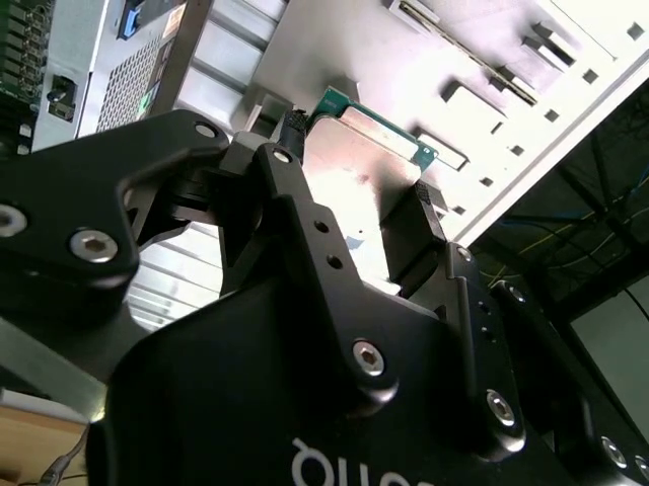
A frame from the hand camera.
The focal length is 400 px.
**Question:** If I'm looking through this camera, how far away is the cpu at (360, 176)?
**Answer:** ~5.8 inches

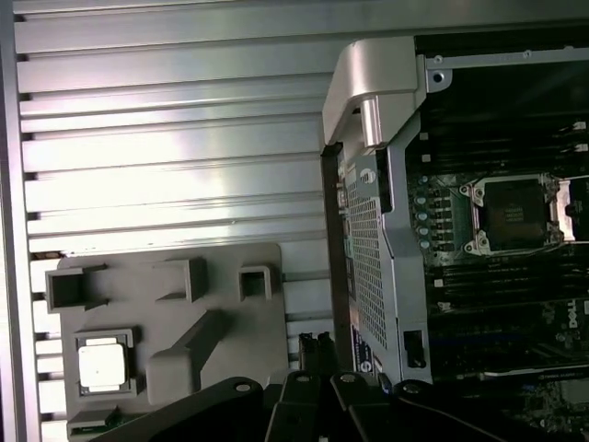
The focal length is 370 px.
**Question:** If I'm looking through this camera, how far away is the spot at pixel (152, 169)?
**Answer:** ~14.2 inches

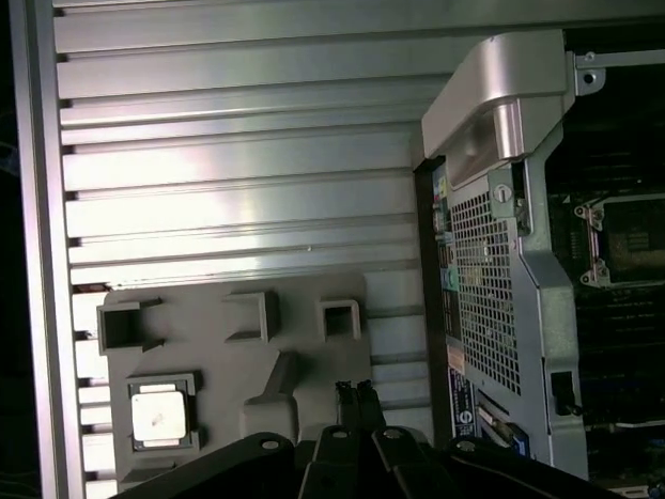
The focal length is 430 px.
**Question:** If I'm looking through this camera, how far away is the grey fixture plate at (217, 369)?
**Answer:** ~13.7 inches

